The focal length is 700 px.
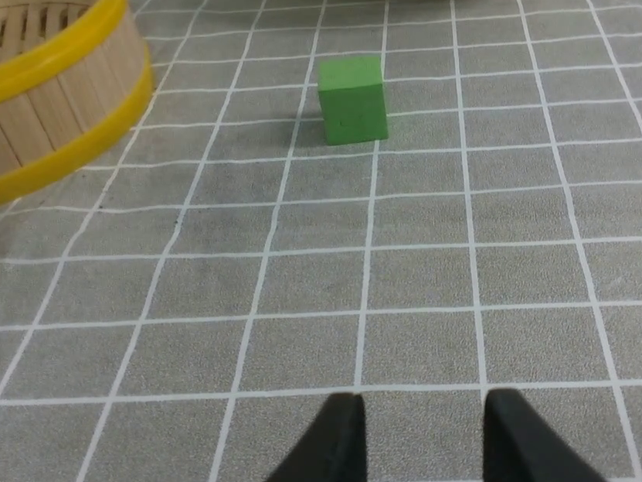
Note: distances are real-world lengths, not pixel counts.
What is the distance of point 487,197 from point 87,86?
0.23m

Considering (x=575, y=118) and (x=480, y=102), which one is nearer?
(x=575, y=118)

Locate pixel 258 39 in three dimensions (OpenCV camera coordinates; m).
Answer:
(-0.043, -0.142, 0.508)

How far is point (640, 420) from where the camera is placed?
0.773 ft

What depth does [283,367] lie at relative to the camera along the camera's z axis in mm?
279

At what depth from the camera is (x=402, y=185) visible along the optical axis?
35.7 centimetres

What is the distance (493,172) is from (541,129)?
0.153 ft

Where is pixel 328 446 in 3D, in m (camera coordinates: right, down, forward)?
(0.001, 0.028, 0.094)

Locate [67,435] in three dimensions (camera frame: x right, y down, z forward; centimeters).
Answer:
(-9.4, 7.3, 27.1)

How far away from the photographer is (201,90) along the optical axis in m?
0.46

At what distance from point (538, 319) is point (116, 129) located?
0.27 metres

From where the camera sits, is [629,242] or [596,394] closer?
[596,394]

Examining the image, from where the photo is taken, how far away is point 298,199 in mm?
361

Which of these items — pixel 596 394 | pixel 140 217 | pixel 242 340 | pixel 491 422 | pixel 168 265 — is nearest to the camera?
pixel 491 422

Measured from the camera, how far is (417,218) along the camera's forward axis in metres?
0.34

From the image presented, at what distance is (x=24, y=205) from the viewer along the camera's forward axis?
39.1 cm

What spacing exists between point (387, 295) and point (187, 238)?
0.354 feet

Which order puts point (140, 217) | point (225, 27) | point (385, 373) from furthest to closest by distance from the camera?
point (225, 27)
point (140, 217)
point (385, 373)

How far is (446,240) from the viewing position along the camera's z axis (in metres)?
0.32

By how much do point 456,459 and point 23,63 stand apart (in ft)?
0.94

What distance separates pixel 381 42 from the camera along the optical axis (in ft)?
1.57

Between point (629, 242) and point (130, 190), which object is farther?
point (130, 190)

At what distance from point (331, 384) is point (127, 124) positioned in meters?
0.24
